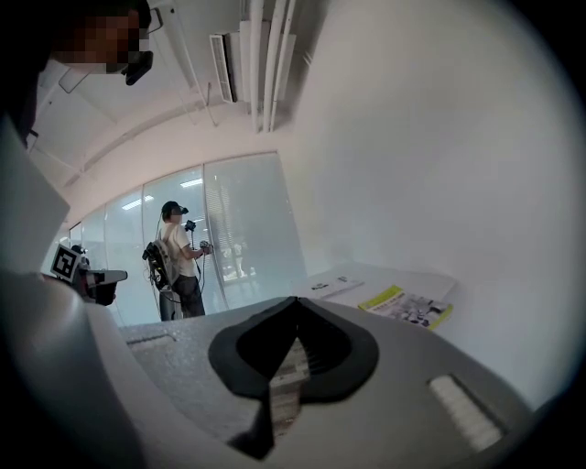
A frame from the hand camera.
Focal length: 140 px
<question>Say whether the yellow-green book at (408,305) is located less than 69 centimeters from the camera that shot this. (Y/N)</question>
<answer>Y</answer>
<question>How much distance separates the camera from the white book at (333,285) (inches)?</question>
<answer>27.0 inches</answer>
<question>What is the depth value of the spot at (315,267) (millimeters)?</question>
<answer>1631 millimeters</answer>
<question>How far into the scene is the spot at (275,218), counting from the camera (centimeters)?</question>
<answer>169.0 centimeters</answer>
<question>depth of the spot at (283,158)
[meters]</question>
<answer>1.760 meters</answer>
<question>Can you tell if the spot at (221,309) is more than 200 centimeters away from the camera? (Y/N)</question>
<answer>N</answer>
